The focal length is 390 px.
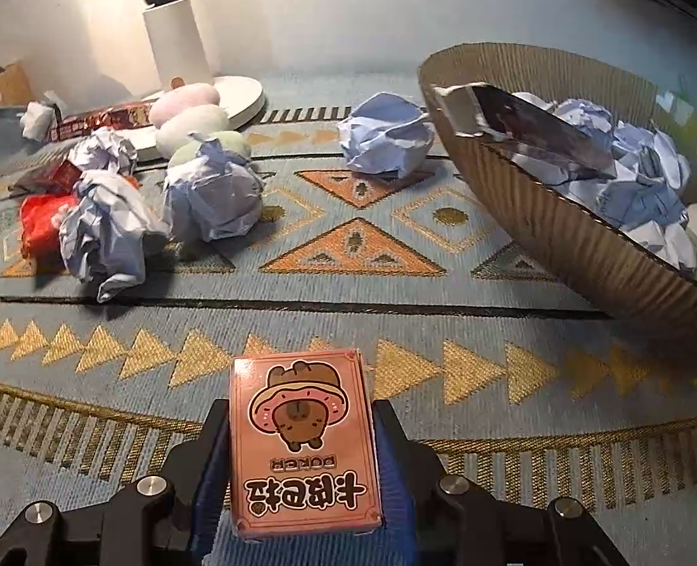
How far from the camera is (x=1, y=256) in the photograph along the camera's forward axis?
209 millimetres

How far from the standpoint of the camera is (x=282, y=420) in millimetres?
102

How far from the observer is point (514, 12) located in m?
0.31

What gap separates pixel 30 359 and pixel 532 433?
0.764ft

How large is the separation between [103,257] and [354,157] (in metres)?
0.15

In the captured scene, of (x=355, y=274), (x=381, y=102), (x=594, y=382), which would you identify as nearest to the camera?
(x=594, y=382)

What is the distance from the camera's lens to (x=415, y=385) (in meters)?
0.14

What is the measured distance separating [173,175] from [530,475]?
0.20 m

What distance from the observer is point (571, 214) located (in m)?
0.10

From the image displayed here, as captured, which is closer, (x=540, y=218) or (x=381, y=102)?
(x=540, y=218)

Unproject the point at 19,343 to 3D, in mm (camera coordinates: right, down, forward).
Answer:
(-177, 30, 155)

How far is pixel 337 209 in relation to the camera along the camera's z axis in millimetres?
213

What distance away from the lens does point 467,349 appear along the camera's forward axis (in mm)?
151

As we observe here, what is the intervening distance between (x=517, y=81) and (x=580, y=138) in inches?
5.38

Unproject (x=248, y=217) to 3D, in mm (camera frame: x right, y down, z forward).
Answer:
(-50, -34, 192)

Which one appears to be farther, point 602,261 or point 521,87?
point 521,87

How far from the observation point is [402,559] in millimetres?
99
